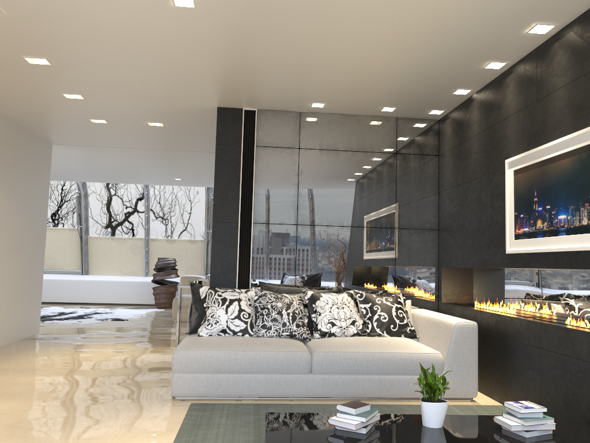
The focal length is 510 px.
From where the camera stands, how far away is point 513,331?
13.8 ft

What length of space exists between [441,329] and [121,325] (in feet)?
20.2

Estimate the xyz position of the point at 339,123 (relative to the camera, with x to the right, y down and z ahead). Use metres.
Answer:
(0.52, -1.13, 5.94)

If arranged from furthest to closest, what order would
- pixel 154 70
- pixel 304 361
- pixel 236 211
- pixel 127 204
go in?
pixel 127 204, pixel 236 211, pixel 154 70, pixel 304 361

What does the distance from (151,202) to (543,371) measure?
36.0 ft

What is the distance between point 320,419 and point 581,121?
2.62 metres

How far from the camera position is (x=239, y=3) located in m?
3.49

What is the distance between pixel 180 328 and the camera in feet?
18.6

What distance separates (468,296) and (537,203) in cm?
213

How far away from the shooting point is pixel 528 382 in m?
3.98

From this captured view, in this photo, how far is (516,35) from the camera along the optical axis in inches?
151

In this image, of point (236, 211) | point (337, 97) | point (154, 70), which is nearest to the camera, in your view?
point (154, 70)

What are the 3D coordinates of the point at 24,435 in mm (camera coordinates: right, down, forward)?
(-1732, 1367, 3272)

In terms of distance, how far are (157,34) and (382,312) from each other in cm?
327

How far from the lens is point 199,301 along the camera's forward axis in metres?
5.09

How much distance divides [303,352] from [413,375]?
97 cm

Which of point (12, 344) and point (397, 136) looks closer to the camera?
point (397, 136)

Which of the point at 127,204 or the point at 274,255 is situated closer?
the point at 274,255

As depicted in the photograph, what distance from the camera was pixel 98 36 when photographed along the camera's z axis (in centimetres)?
407

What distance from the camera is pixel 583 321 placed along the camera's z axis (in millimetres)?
3633

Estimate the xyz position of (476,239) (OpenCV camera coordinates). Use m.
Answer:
(1.76, 0.17, 4.95)

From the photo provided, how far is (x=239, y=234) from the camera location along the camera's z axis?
5.72m

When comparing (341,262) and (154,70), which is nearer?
(154,70)
